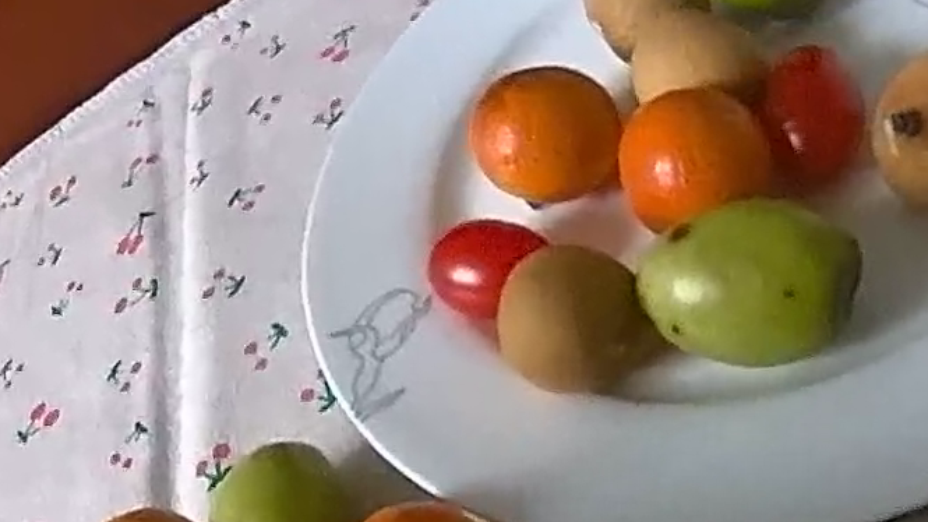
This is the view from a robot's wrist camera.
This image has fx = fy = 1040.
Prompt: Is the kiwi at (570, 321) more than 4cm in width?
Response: No

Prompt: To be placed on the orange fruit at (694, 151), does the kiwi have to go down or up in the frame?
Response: Up

